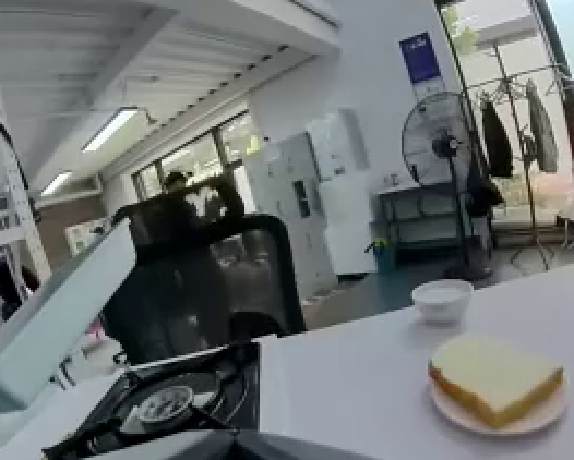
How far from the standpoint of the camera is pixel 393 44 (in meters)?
3.11

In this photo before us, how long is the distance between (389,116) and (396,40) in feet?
2.52

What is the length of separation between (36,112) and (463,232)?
419.4 cm

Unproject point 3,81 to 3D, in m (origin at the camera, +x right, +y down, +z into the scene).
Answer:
(-2.242, -1.305, 2.015)

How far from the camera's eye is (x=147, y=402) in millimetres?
311

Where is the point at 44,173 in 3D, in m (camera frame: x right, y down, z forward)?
(-3.131, -0.832, 3.623)

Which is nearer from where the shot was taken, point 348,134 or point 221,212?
point 221,212

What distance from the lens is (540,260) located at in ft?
7.93

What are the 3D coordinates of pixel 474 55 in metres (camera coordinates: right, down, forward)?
(1.861, -1.720, 2.951)

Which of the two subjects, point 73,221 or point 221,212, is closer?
point 221,212

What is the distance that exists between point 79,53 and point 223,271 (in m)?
2.58

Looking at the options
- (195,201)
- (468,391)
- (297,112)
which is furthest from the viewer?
(297,112)

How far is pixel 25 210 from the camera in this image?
923 mm

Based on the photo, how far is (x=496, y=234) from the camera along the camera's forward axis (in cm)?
300.6

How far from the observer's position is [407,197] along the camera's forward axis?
3.25 m

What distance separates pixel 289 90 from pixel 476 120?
2.03 m

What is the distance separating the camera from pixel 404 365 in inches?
16.64

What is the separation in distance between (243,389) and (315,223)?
3314 mm

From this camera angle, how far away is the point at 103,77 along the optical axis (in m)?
2.57

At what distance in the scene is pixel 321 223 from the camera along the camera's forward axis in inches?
140.94

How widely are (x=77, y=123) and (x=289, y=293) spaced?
342.5 centimetres

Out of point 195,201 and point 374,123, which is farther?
point 374,123

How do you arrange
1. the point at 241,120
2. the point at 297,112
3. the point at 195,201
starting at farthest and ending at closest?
1. the point at 241,120
2. the point at 297,112
3. the point at 195,201
